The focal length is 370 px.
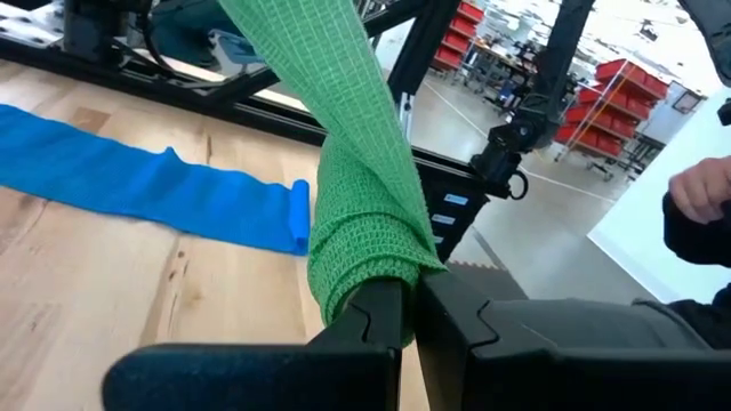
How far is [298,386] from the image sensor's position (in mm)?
35

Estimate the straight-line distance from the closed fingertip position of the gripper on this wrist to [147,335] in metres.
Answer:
0.174

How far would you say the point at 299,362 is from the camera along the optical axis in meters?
0.034

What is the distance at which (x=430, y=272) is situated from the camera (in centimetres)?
9.2

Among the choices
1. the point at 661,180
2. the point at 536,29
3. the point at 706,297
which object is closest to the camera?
the point at 706,297

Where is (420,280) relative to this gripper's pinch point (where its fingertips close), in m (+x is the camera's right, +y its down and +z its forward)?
(0.002, -0.002, -0.022)

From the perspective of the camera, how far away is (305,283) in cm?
29.4

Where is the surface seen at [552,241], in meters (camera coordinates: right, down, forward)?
(1.357, 0.241, 2.710)

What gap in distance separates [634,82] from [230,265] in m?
4.895

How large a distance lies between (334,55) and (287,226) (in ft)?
0.810

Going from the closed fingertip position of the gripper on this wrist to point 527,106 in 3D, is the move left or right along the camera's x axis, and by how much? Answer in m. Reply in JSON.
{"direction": "right", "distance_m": 0.248}

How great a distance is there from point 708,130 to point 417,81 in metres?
3.227

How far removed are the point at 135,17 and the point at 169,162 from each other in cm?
20.4

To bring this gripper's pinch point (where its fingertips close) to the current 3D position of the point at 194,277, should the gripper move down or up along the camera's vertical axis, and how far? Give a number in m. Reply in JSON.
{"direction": "down", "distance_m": 0.029}

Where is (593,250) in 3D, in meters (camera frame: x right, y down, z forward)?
(1.797, 0.334, 2.925)

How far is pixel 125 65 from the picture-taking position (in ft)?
1.412

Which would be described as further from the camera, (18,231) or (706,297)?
(706,297)

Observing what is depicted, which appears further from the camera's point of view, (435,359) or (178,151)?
(178,151)

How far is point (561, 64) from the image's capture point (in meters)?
0.555

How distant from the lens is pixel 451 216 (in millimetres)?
638

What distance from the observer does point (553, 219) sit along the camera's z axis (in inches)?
123.42

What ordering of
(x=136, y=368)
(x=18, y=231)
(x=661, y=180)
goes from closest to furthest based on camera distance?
(x=136, y=368) → (x=18, y=231) → (x=661, y=180)

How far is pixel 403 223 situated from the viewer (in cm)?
10.2

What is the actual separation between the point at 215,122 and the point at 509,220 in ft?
8.374

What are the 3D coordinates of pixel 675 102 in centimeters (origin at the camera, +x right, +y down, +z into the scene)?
(329.2, -114.0, 391.0)

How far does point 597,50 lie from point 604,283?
295.5 cm

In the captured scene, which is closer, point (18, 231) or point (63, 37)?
point (18, 231)
